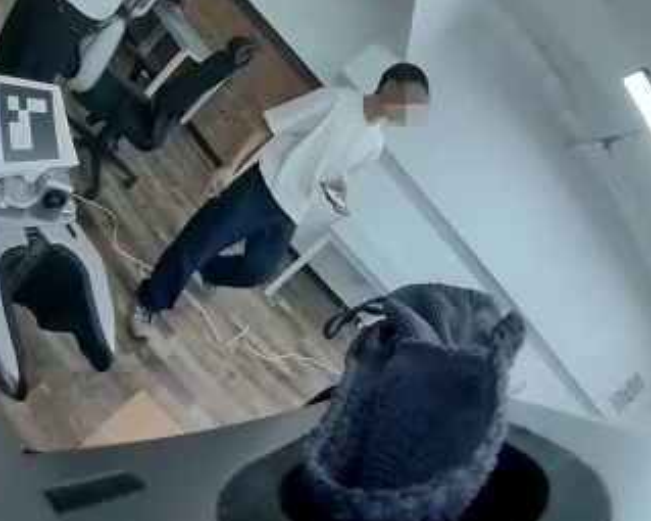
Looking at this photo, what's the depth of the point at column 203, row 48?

Around 111.8 inches.

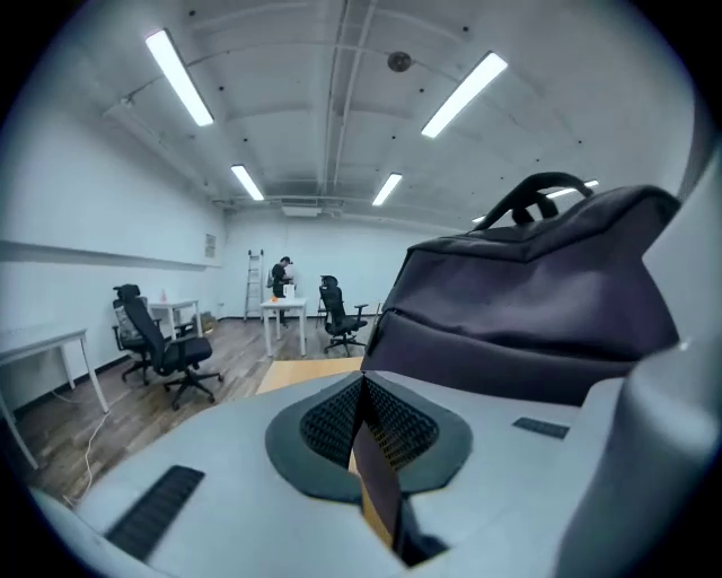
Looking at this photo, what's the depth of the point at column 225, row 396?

Around 48.2 inches.

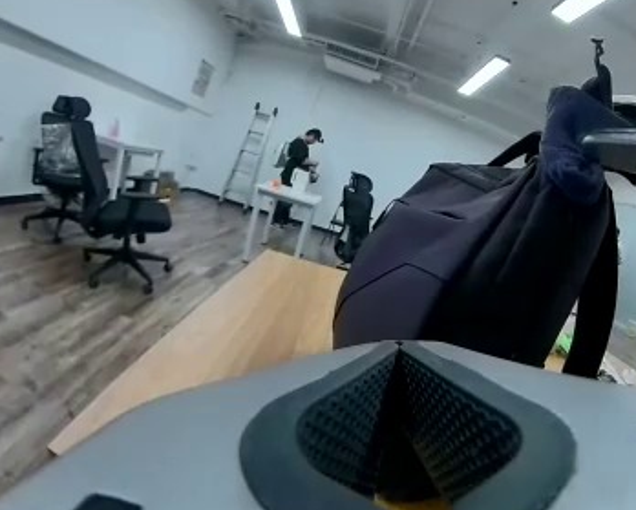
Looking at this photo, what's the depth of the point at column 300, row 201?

Around 101.5 inches.

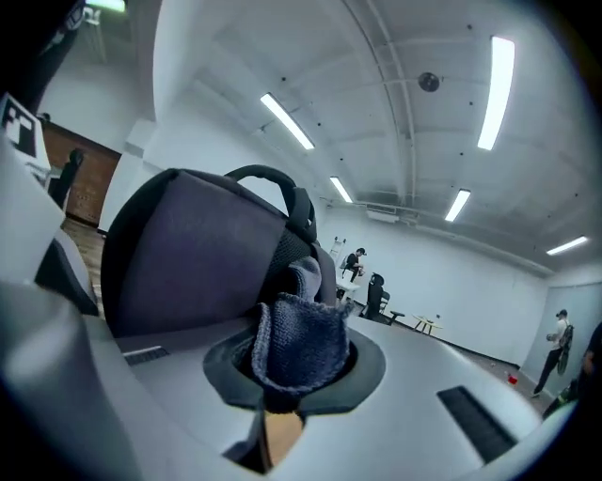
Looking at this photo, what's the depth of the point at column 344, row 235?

Around 190.5 inches.

